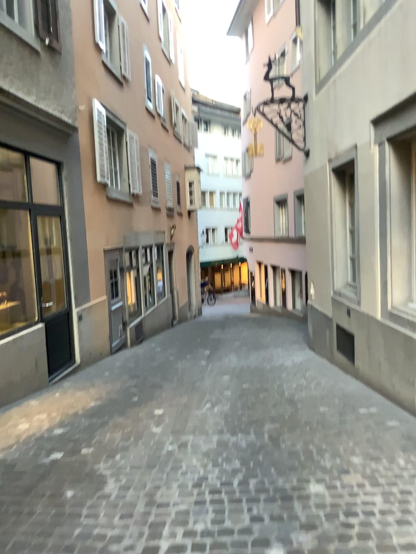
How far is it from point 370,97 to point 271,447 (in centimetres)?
353

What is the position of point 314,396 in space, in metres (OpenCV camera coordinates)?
(1.05, 1.22, 4.50)

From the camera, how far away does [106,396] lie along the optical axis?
482 centimetres

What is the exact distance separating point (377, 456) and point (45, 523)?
220cm

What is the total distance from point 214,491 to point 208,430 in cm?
105

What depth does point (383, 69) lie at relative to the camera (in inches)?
173

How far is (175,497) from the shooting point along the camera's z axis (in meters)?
2.81

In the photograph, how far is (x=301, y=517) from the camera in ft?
8.23

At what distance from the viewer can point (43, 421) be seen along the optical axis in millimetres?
4215

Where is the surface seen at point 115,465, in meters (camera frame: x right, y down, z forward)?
(-0.67, 1.41, 3.33)

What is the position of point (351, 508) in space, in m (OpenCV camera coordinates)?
(0.81, 1.34, 2.59)

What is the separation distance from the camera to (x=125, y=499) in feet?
9.26

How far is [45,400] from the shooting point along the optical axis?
185 inches

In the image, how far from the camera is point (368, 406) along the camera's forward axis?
408cm

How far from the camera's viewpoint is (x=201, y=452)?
346 centimetres
